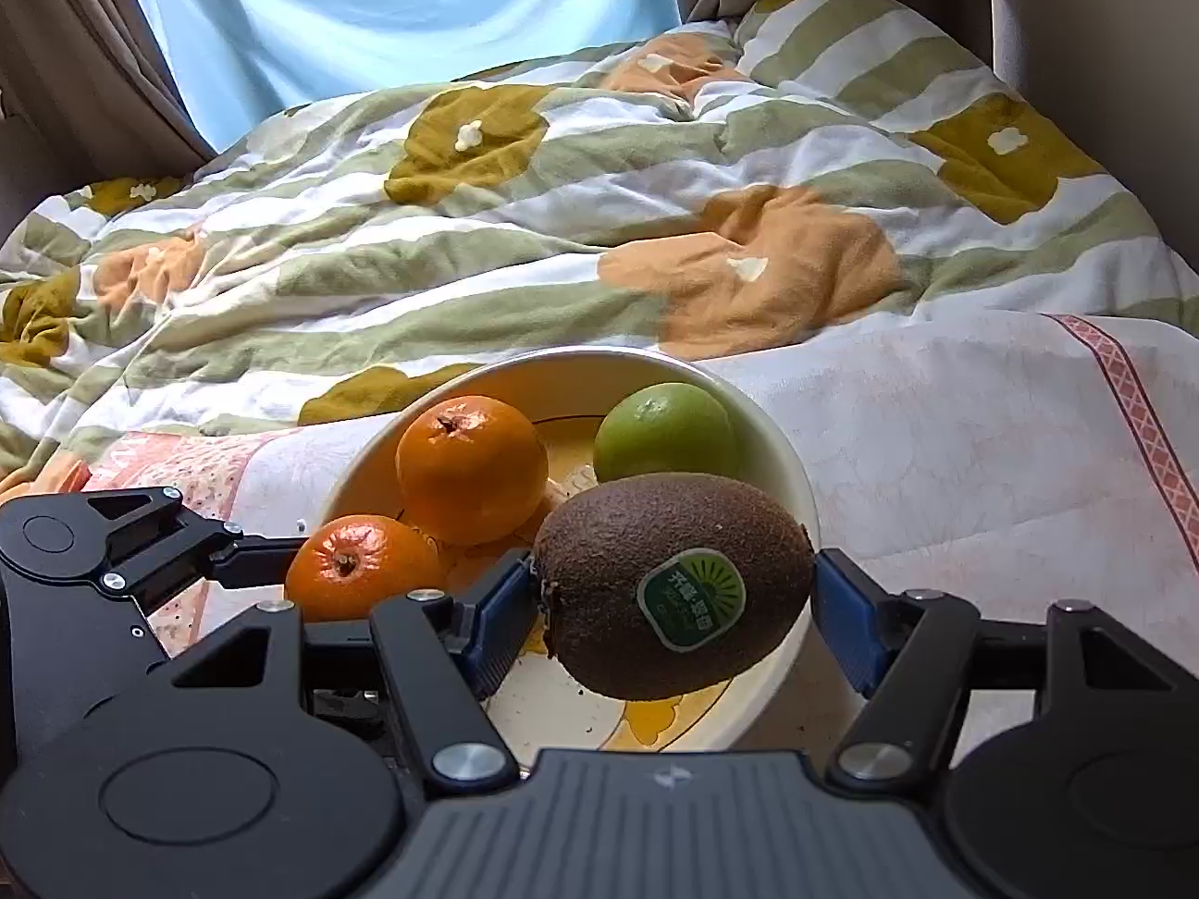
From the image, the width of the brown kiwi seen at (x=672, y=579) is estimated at 52 mm.
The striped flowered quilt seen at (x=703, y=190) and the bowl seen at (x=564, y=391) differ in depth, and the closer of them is the bowl.
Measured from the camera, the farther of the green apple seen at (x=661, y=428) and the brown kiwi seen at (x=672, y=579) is the green apple.
